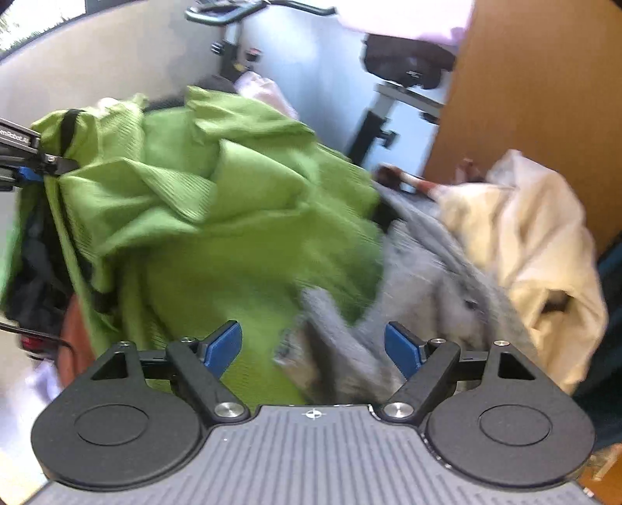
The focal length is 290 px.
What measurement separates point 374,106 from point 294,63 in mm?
604

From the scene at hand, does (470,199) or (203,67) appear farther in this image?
(203,67)

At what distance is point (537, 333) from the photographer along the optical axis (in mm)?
169

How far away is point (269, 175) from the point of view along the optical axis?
194 millimetres

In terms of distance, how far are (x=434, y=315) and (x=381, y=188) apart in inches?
5.15

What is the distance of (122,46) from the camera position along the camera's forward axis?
2.253 ft

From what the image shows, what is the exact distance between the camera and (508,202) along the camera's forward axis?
17.3 centimetres

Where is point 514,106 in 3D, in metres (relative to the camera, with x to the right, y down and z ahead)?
(0.236, -0.179, 0.243)

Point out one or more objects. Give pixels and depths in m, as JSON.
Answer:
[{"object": "cream garment", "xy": [525, 241], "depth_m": 0.166}, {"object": "grey knit", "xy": [427, 279], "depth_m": 0.176}]

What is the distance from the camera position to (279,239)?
19.2 centimetres

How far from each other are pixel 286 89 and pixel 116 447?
1315mm

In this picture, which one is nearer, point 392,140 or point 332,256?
point 332,256

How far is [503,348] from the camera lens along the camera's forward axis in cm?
7.6

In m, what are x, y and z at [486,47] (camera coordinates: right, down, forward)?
(0.197, -0.241, 0.217)

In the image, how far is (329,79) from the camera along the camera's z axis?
94.9 cm

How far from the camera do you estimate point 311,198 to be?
8.39 inches

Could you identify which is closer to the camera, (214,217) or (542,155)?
(214,217)
